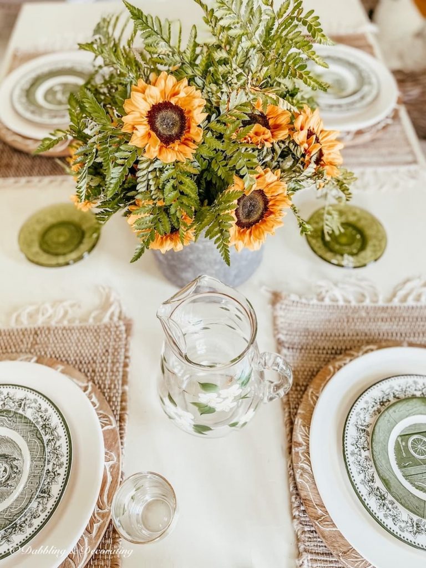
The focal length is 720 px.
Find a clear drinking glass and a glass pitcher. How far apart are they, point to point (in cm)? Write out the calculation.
Clear drinking glass: pixel (144, 507), depth ≈ 85.4 cm
Glass pitcher: pixel (214, 360), depth ≈ 92.1 cm
Gap across the image ≈ 18.8 cm
Depth gap = 92.1 − 85.4 = 6.7 cm
Total distance = √(gap across the image² + depth gap²) = √(18.8² + 6.7²) = 20.0 cm
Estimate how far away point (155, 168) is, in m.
0.816
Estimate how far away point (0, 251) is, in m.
1.076
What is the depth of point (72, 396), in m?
0.894
